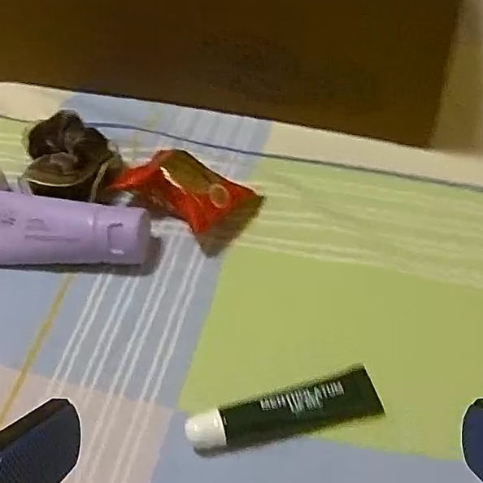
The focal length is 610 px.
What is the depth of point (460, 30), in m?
0.464
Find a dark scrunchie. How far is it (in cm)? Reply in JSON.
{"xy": [68, 151], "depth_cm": 32.9}
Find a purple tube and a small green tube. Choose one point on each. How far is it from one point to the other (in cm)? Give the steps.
Purple tube: at (50, 228), depth ≈ 29.3 cm
Small green tube: at (286, 405), depth ≈ 24.5 cm
Difference in the image plane ≈ 13.9 cm
Depth difference = 29.3 − 24.5 = 4.8 cm
Total distance = √(difference in the image plane² + depth difference²) = √(13.9² + 4.8²) = 14.7 cm
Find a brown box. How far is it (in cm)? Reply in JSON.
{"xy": [218, 53], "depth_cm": 35.4}
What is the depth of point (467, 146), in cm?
37.1
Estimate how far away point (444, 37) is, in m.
0.305
